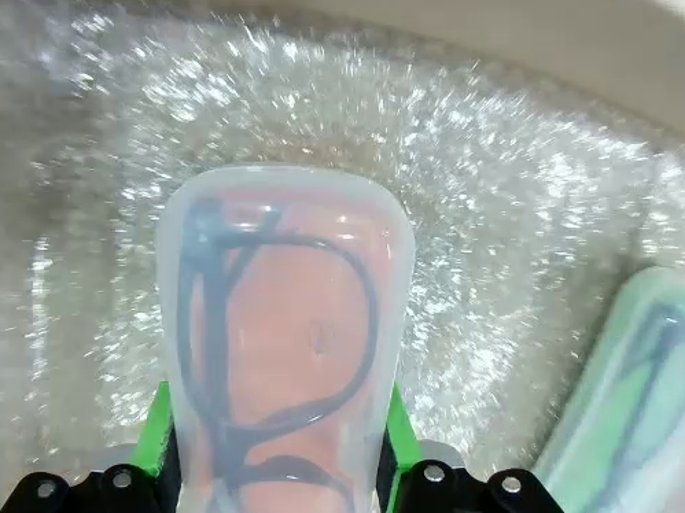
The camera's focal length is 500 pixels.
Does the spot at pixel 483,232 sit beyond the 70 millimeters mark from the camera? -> yes
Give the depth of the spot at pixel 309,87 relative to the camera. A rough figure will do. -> ~144 millimeters
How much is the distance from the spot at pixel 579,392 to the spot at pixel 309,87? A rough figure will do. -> ~136 millimeters
